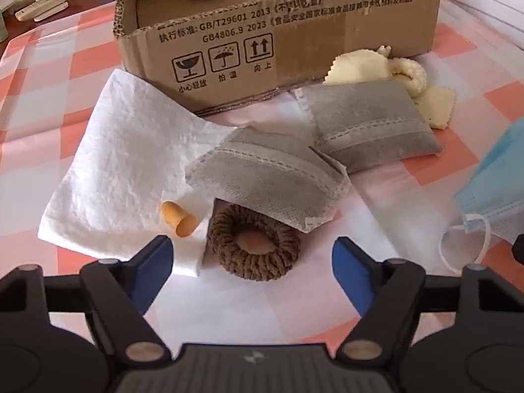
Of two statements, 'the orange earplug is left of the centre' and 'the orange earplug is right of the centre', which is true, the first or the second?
the first
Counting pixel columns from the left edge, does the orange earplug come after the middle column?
no
